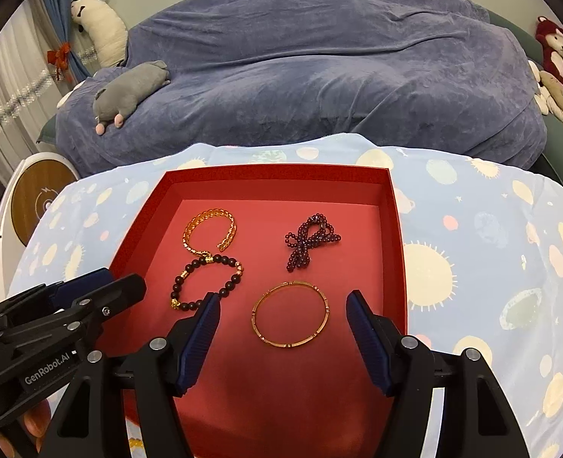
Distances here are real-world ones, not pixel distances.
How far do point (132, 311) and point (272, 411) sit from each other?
0.167m

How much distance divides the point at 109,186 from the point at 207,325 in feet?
1.378

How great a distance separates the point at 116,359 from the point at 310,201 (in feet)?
0.716

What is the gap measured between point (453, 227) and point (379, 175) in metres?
0.102

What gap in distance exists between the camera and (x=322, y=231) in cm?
21.3

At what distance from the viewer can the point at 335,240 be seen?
0.205 meters

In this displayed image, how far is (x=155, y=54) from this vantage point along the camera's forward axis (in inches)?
36.58

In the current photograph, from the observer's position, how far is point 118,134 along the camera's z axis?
749 mm

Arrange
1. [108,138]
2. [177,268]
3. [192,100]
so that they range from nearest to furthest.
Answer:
[177,268], [192,100], [108,138]

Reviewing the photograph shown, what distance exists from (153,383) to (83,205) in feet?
1.556

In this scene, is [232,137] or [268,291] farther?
[232,137]

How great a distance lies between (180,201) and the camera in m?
0.278

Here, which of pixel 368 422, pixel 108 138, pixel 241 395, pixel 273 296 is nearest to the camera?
pixel 368 422

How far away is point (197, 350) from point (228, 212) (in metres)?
0.190

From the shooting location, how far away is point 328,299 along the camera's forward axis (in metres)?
0.180

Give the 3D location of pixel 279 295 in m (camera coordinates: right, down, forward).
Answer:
(-0.002, 0.055, 0.190)

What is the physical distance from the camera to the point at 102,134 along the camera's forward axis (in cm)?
76.1

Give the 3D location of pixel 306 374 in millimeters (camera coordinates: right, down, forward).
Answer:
(18, 105, 147)

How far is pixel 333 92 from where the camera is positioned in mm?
599

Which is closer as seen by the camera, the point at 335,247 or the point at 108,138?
the point at 335,247

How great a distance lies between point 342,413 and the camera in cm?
12.4

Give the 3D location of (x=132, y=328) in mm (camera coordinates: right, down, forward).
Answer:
(-149, 97, 185)
